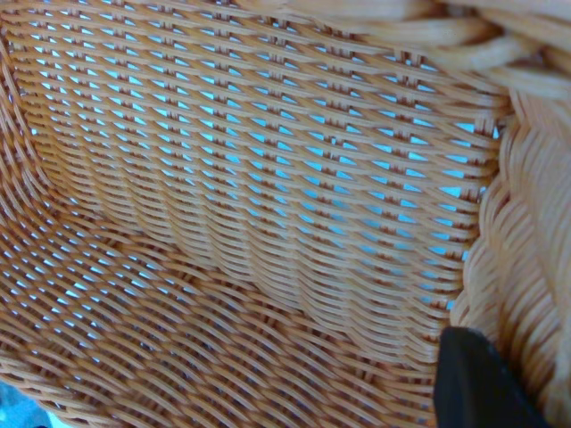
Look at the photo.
Question: Estimate the distance that separates pixel (449,345) and pixel (452,370). Measure in mm. Reply in plain English.
Answer: The estimated distance from pixel (452,370) to pixel (449,345) is 9mm.

Question: What is the direct line distance between pixel (441,378) and pixel (492,381) in mm? Reply in plain English.
Answer: Measured in 3D, the distance from pixel (441,378) to pixel (492,381) is 23mm.

Question: Going by depth from the camera, is pixel (492,381) the nearer one relative to pixel (441,378)? Answer yes or no.
Answer: Yes

Question: Range to pixel (452,370) in mm? Reply in plain English.
Answer: The depth at pixel (452,370) is 108mm.

Question: Is pixel (449,345) less than 300mm away from where the picture was taken? Answer yes or no.
Answer: Yes

